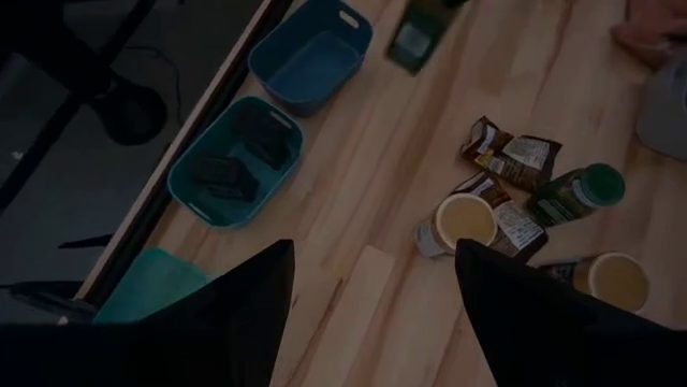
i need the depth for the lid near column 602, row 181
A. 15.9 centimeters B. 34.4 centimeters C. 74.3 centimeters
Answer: B. 34.4 centimeters
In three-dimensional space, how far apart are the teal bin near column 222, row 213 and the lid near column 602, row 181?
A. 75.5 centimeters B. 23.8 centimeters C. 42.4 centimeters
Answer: C. 42.4 centimeters
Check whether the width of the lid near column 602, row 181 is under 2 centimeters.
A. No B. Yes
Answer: A. No
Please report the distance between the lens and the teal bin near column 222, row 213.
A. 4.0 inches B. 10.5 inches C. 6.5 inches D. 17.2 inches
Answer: D. 17.2 inches
